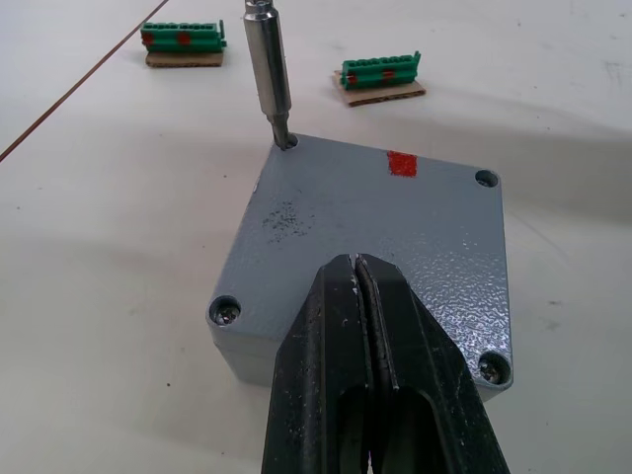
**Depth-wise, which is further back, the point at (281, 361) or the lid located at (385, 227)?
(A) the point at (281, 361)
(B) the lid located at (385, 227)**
(B) the lid located at (385, 227)

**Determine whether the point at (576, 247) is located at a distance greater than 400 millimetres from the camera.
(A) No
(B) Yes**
(A) No

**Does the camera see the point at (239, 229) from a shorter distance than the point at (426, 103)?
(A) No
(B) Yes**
(B) Yes

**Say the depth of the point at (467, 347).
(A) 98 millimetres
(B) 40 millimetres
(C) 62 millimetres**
(A) 98 millimetres

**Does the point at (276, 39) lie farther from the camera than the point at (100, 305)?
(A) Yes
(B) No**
(B) No

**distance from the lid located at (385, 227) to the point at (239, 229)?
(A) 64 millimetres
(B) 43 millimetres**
(B) 43 millimetres

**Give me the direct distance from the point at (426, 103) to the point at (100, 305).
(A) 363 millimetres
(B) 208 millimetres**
(B) 208 millimetres

